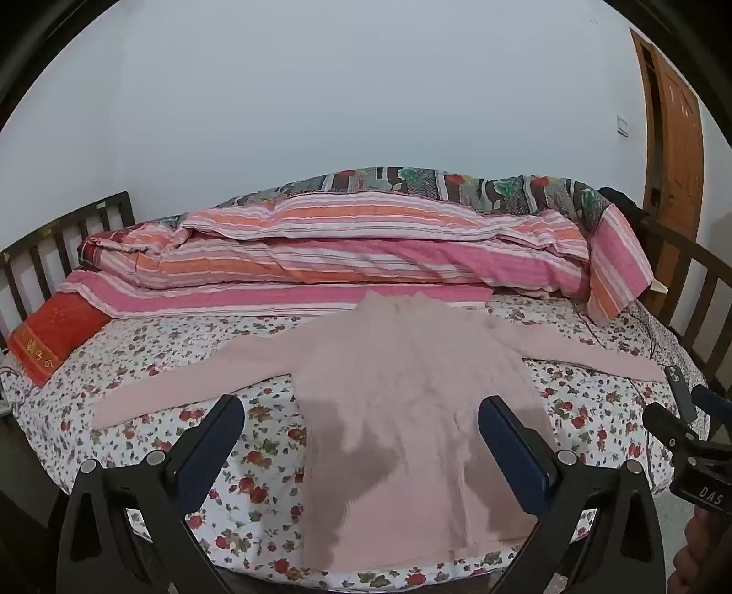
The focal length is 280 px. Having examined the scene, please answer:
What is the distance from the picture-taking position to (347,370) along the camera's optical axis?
1.439ft

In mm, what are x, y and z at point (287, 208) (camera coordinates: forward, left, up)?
(620, 175, 260)

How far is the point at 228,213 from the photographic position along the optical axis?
0.636 meters

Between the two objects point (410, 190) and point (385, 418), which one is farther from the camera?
point (410, 190)

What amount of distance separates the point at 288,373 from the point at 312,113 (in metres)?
0.744

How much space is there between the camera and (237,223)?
0.614 metres

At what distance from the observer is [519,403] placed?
0.342m

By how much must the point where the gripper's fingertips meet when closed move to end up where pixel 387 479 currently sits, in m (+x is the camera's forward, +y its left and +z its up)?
(0.145, -0.029, -0.147)

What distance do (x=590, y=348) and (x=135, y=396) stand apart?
0.870 metres

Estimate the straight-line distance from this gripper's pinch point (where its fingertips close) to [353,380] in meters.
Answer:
0.291

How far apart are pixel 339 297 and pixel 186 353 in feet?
1.137

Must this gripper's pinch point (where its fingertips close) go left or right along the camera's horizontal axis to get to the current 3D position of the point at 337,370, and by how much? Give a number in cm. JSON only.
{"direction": "left", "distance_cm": 3.7}

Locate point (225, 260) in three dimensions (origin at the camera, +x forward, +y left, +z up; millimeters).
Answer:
(616, 330, 138)

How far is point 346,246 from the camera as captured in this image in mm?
605

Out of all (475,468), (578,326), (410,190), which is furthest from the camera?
(410,190)

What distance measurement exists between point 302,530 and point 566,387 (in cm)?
42.7

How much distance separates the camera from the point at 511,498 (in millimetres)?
241

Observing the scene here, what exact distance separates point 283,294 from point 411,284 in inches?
11.73

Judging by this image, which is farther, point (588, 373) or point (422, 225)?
point (422, 225)

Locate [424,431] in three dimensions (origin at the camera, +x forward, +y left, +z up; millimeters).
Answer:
(325, -79, -143)

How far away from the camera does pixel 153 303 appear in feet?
1.989

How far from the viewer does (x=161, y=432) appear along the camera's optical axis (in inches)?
11.93

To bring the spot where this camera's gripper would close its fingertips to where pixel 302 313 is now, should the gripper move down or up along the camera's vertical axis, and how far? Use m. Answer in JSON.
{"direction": "up", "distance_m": 0.043}

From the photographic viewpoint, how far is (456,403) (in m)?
0.359

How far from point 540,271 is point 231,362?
0.712 m

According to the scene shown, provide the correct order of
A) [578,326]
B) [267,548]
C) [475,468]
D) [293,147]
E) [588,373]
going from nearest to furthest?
[267,548]
[475,468]
[588,373]
[578,326]
[293,147]

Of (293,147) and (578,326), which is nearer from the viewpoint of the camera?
(578,326)
